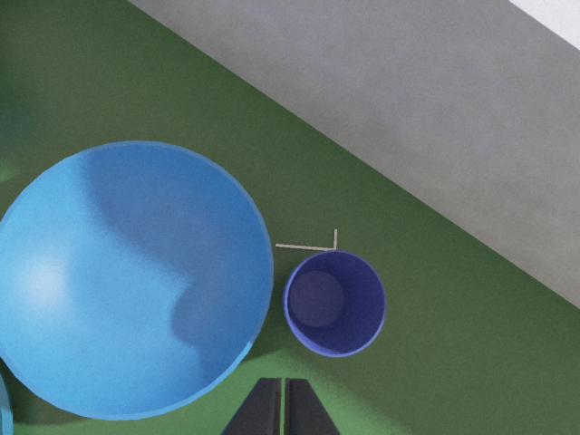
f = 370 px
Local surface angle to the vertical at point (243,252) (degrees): 45°
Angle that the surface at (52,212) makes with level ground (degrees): 48°
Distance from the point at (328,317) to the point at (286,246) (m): 0.06 meters
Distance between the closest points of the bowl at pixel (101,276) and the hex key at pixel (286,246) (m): 0.03 meters
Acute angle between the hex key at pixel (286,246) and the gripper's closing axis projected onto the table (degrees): 2°
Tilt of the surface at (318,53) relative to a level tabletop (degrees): 90°
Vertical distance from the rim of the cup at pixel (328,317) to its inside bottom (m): 0.05 meters
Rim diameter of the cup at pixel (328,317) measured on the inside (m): 0.06 meters
